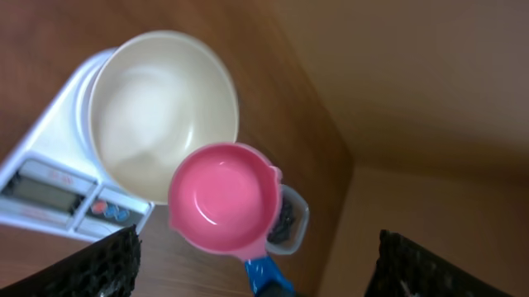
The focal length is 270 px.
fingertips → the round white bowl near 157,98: 26.6 centimeters.
